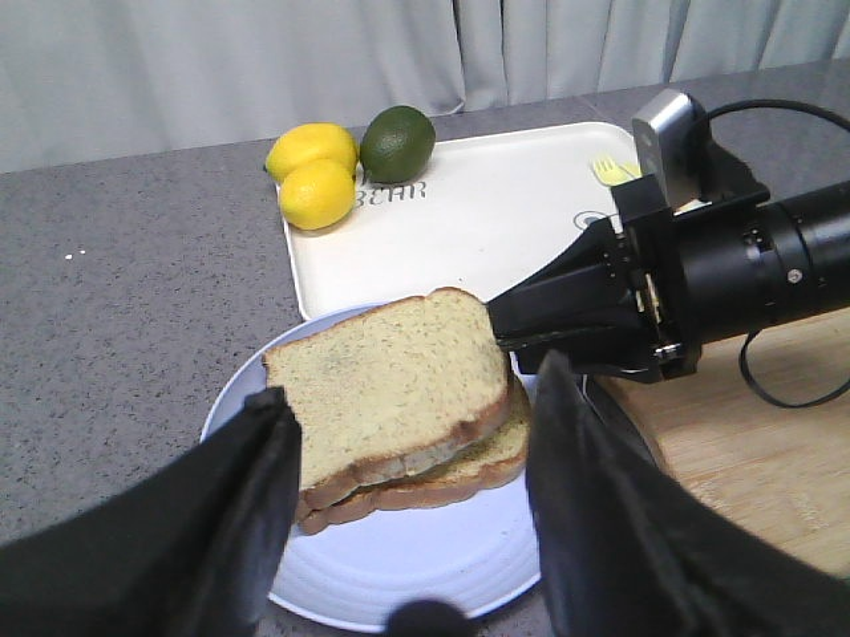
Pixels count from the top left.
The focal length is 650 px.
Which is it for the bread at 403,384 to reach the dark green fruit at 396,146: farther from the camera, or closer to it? farther
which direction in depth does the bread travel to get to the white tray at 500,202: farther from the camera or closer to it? farther
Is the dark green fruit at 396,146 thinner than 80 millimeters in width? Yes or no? yes
